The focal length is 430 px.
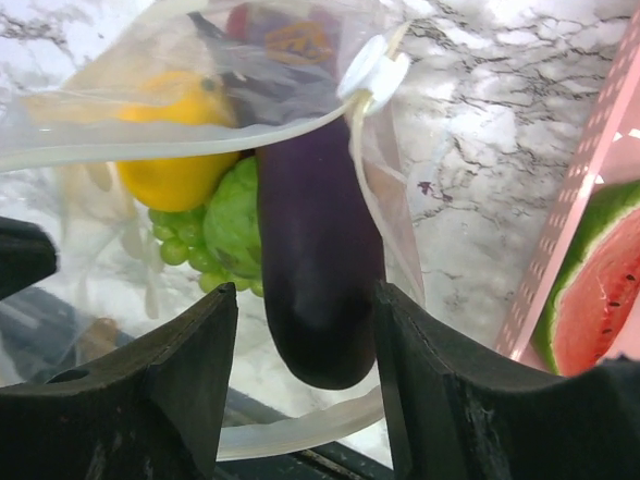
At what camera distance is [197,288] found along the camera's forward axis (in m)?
0.357

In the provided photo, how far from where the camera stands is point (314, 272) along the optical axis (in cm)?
13.7

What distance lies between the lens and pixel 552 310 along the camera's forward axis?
0.242 meters

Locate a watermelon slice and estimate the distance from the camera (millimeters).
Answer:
(608,285), 245 millimeters

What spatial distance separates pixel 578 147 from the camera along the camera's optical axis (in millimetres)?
257

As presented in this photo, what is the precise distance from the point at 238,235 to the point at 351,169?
74mm

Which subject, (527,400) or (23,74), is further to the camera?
(23,74)

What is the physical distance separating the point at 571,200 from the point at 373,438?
0.226 m

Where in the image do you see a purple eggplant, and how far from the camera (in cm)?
(315,260), 13.9 cm

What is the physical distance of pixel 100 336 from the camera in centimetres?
39.0

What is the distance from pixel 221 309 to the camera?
12.5 cm

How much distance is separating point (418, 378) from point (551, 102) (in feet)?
0.831

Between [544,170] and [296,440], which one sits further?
[544,170]

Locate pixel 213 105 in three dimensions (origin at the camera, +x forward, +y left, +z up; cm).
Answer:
(19.3, 4.8, 6.1)

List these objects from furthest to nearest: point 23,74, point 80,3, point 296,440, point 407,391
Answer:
1. point 23,74
2. point 80,3
3. point 296,440
4. point 407,391

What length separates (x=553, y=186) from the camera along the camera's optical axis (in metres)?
0.273

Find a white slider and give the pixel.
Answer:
(373,66)

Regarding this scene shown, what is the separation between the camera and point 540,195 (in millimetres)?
276

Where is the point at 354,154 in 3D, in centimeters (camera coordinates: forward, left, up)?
(15.7, -1.3, 3.2)

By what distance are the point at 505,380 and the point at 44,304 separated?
45.1 cm
